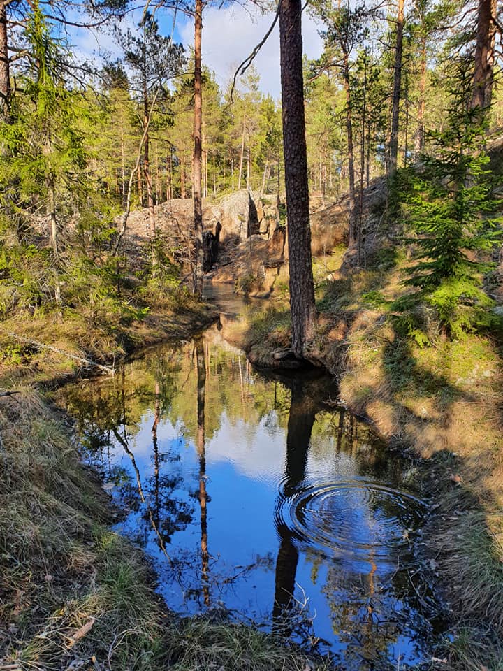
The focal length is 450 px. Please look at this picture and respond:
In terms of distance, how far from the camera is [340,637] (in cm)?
362

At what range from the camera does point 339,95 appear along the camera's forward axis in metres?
41.5

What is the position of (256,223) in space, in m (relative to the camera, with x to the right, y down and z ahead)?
(0.48, -11.83, 47.16)

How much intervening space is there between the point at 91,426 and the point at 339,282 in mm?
11454

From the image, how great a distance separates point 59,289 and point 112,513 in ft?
23.4

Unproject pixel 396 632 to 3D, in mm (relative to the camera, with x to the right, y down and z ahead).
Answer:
(1191, 2441, 3672)

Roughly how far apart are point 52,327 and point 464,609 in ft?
32.4

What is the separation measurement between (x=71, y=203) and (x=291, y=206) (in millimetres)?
5294

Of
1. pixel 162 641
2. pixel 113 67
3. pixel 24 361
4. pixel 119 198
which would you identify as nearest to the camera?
pixel 162 641

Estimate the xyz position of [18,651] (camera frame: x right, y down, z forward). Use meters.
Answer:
(-1.43, 1.94, 2.75)

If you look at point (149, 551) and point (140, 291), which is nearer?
point (149, 551)

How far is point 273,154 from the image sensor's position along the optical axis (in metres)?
50.2

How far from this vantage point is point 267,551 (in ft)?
15.7

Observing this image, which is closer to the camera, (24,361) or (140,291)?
(24,361)

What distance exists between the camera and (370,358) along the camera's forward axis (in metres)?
9.23

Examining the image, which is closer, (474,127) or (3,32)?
(474,127)

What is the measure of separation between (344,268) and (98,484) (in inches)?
623

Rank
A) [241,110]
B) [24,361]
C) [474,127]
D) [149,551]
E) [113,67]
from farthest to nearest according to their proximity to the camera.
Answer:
[241,110]
[113,67]
[24,361]
[474,127]
[149,551]

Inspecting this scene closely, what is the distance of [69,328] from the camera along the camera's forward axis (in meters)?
11.0

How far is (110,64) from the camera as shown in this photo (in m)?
16.1

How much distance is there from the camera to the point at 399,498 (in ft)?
18.8

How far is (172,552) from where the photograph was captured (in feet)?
15.4

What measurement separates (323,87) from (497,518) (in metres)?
39.3
